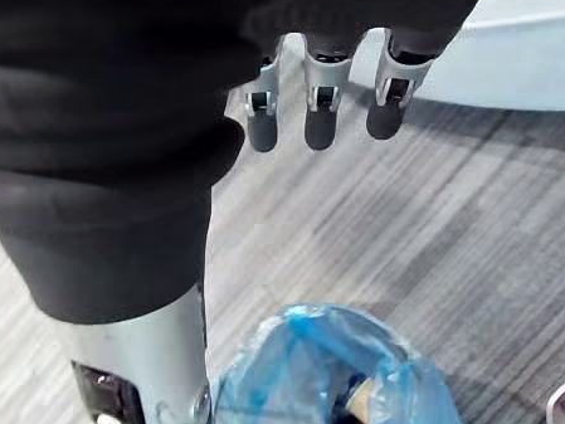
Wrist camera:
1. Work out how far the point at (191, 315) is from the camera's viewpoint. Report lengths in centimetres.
Roughly 6.7 centimetres from the viewpoint.
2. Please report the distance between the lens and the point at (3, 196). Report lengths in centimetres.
It's 4.4 centimetres away.
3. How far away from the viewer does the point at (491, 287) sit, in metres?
Close to 0.525 metres.
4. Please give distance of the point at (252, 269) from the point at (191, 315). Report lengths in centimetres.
Around 68.0 centimetres, point to point.
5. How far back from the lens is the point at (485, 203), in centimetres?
About 57.7 centimetres from the camera.
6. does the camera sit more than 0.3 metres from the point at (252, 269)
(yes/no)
yes
